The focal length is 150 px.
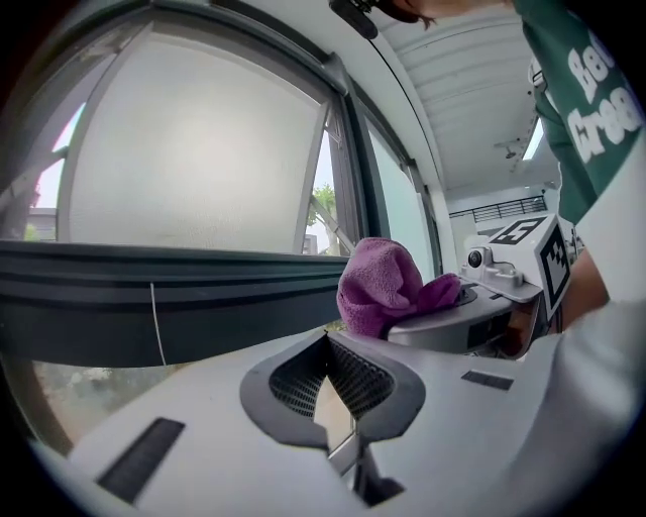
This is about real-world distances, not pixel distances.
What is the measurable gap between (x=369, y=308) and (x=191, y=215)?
0.419 metres

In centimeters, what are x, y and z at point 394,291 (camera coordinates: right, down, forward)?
(4.7, 2.3, 9.6)

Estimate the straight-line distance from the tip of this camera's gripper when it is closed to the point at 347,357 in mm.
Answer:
32

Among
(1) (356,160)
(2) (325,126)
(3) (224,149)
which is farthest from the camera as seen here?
(2) (325,126)

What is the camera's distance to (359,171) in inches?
16.46

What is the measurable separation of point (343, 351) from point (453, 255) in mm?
2926

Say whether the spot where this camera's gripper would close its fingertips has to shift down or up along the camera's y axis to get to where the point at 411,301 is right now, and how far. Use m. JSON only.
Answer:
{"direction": "up", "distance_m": 0.021}

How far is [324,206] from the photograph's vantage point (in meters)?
0.517

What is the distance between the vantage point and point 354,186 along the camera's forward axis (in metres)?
0.407

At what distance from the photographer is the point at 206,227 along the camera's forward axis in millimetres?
319

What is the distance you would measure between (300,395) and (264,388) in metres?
0.040

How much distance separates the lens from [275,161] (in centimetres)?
43.5

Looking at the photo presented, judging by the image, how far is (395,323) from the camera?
0.097m

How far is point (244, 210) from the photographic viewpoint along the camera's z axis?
15.18 inches

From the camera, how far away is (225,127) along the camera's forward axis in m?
0.308

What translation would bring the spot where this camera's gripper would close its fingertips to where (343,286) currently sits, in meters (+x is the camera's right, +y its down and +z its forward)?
(0.006, -0.032, 0.001)

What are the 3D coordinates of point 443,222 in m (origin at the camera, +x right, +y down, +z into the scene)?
(2.062, -0.600, 2.220)

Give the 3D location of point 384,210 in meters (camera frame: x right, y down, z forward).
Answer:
(0.173, -0.136, 0.417)

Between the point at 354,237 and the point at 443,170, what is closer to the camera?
the point at 354,237

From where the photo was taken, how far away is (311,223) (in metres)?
0.554

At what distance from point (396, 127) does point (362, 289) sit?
2.005 metres

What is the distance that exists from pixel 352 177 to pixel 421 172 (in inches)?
97.25

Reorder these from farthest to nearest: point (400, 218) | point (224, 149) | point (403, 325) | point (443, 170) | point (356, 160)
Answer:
point (443, 170)
point (400, 218)
point (356, 160)
point (224, 149)
point (403, 325)

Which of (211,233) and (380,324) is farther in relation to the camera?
(211,233)

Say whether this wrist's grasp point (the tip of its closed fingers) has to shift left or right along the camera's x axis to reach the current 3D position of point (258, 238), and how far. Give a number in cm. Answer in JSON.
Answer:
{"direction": "left", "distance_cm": 20.0}

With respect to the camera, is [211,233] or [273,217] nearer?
[211,233]

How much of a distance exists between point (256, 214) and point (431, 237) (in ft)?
6.553
